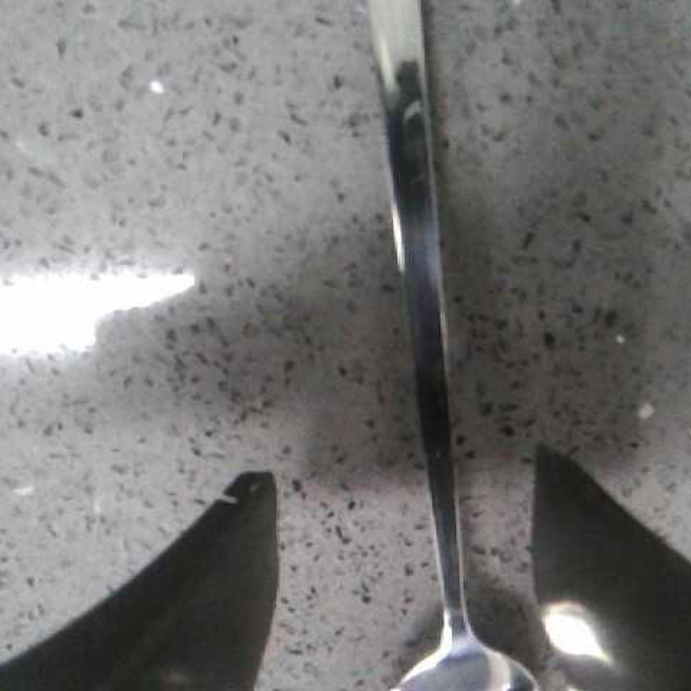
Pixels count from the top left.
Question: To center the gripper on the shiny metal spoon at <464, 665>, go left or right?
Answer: From what I can see, right.

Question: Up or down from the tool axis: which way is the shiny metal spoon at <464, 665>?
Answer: The gripper should go down.

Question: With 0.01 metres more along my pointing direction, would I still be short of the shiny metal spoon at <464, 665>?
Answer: Yes.

